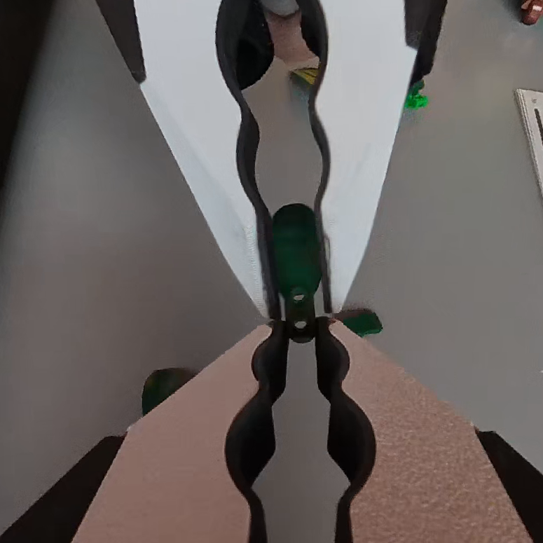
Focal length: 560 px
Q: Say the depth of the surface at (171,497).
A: Roughly 8.0 centimetres
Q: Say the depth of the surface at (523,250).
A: Roughly 26.0 centimetres
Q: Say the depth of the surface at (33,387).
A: Roughly 19.5 centimetres
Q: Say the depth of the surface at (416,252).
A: Roughly 25.2 centimetres
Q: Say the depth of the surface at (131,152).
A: Roughly 26.7 centimetres
